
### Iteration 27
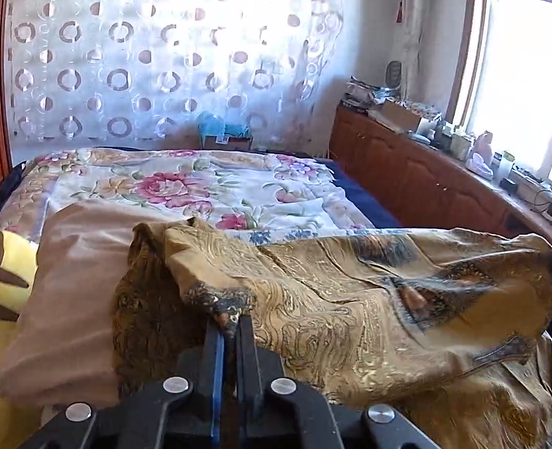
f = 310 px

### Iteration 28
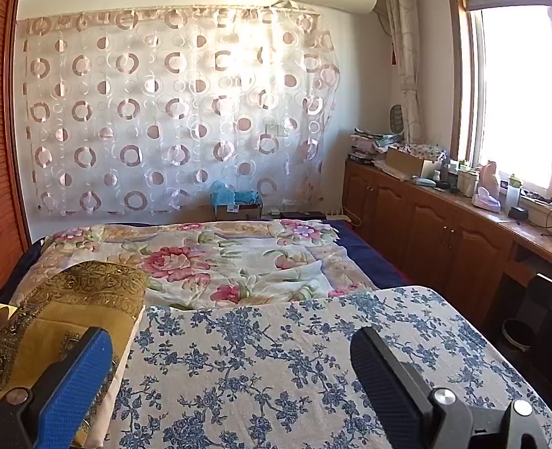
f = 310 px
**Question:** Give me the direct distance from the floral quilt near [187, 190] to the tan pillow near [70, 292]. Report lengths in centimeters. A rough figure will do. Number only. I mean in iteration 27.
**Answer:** 86

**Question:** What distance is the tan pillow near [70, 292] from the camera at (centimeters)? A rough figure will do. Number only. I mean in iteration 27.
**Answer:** 21

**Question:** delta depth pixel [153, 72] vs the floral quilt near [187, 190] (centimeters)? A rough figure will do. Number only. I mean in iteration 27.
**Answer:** 55

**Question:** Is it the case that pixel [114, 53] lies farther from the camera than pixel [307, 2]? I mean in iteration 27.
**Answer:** no

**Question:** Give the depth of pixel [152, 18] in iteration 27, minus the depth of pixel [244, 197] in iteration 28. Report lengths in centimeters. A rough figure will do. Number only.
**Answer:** -61

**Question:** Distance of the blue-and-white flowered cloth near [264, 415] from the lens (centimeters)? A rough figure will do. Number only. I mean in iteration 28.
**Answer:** 28

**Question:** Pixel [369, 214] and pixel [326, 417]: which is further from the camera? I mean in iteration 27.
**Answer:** pixel [369, 214]

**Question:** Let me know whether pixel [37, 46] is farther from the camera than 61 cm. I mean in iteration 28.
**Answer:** yes

